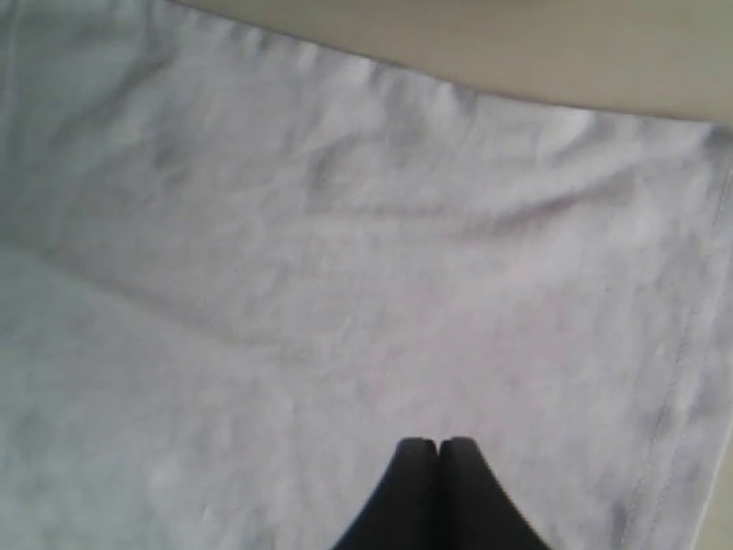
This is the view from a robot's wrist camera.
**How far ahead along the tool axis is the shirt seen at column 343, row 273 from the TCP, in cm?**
Counting only the direction the gripper points, the shirt seen at column 343, row 273 is ahead of the jaw tips by 11.8 cm.

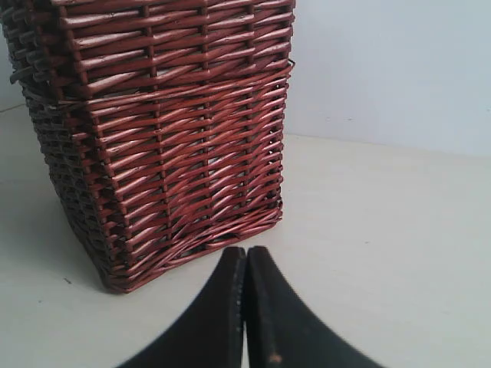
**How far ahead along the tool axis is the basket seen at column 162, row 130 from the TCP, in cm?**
Counting only the direction the gripper points, the basket seen at column 162, row 130 is ahead of the jaw tips by 20.6 cm.

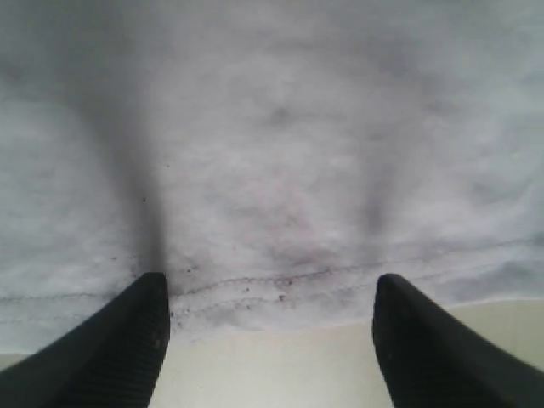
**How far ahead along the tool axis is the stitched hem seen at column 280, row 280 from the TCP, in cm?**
Counting only the direction the gripper points, the stitched hem seen at column 280, row 280 is ahead of the jaw tips by 2.0 cm.

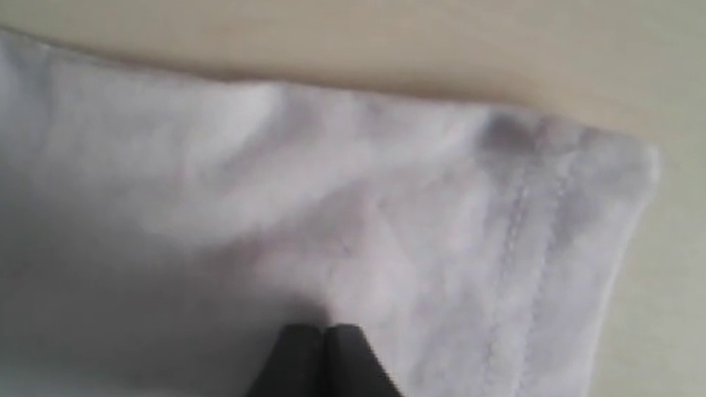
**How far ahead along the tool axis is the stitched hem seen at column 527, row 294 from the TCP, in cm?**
Counting only the direction the gripper points, the stitched hem seen at column 527, row 294 is ahead of the jaw tips by 1.1 cm.

